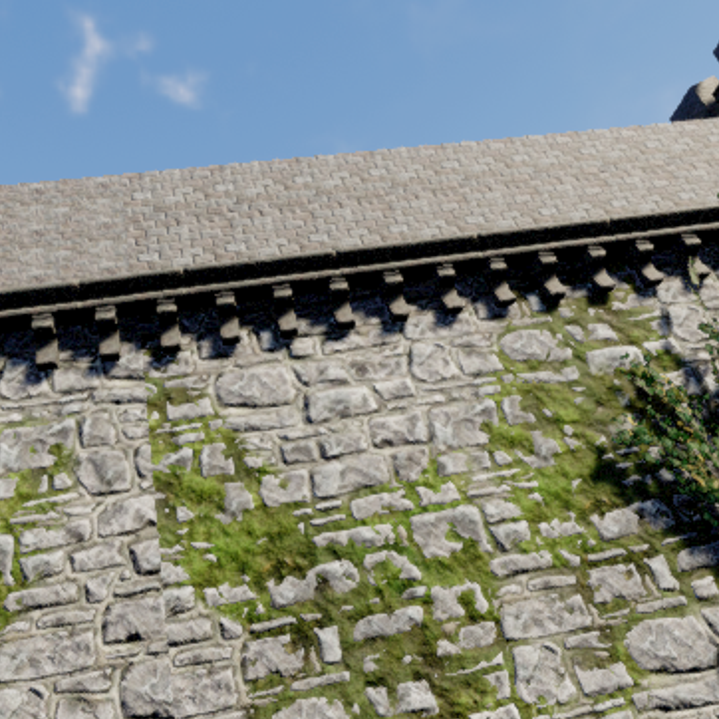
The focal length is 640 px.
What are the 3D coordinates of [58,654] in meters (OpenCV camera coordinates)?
(-3.95, 3.86, 7.93)

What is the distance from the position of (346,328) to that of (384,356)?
838 millimetres

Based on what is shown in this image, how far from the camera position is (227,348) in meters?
10.7

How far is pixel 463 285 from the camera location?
12.0m

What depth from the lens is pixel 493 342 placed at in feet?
37.5

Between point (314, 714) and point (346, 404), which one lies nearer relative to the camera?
point (314, 714)

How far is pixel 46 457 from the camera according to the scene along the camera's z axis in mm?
9271

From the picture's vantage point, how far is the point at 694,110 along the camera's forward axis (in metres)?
22.9

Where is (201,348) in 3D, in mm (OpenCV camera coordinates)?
(-2706, -183, 10618)

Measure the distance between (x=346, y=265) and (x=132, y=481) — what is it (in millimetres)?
5208

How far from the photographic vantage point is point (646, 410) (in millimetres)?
11089

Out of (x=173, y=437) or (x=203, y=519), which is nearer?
(x=203, y=519)

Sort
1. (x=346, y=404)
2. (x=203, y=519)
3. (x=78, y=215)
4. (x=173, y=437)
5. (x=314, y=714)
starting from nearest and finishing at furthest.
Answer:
1. (x=314, y=714)
2. (x=203, y=519)
3. (x=173, y=437)
4. (x=346, y=404)
5. (x=78, y=215)

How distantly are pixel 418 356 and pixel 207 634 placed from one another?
556 centimetres

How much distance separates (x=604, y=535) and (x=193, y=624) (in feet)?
20.2

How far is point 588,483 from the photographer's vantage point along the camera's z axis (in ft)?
33.6

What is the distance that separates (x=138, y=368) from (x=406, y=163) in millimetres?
6611

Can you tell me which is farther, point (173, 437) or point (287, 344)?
point (287, 344)

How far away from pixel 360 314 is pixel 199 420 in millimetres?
3426

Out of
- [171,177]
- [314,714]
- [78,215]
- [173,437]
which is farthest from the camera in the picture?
[171,177]

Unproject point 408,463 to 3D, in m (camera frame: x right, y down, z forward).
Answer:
(0.73, 1.64, 10.00)

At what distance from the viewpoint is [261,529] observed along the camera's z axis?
915cm

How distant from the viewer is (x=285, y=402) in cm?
1029
